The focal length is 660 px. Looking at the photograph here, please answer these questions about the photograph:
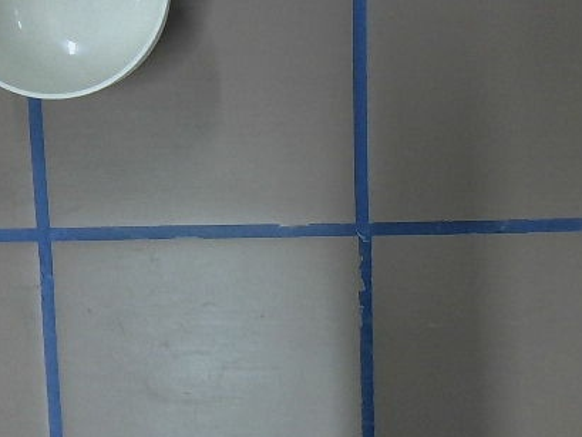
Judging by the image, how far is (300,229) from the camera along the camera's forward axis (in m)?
0.49

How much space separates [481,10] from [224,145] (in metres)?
0.21

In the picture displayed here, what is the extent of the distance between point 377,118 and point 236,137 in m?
0.10

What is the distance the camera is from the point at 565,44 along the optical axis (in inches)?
18.66

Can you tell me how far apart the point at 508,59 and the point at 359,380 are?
26.3cm

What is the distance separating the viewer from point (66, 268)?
502mm

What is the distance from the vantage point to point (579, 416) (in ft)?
1.63

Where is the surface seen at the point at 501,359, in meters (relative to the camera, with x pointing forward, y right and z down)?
(0.496, 0.160, 0.107)

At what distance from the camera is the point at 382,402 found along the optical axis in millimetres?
502

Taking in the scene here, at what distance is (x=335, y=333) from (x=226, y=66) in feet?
0.70

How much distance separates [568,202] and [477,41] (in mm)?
136

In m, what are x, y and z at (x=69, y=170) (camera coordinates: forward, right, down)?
(0.497, -0.165, -0.036)

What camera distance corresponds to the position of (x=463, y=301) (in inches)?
19.42

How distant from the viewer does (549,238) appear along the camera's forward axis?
1.597 feet

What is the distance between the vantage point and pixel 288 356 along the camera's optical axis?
502 mm

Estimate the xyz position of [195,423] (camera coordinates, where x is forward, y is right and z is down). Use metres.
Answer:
(0.509, -0.073, 0.158)

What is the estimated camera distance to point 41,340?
0.51 metres

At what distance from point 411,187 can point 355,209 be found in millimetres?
45
